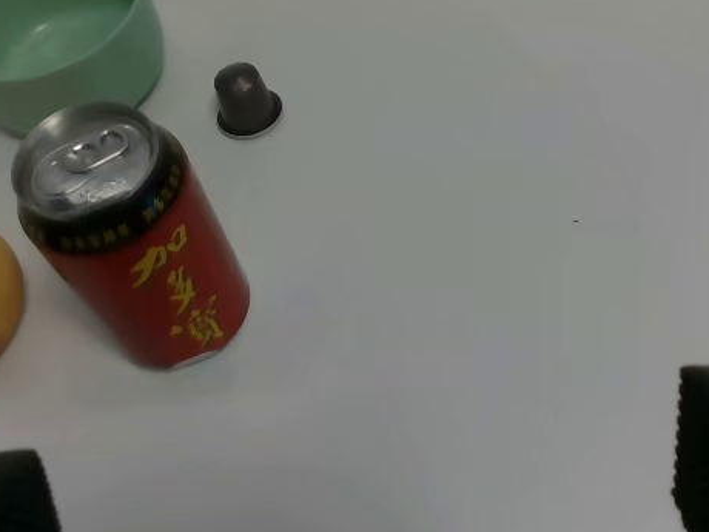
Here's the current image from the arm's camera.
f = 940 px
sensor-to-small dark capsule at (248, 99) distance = 49.0 cm.
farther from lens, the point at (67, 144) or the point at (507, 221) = The point at (507, 221).
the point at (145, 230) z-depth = 34.5 cm.
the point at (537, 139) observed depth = 47.0 cm.
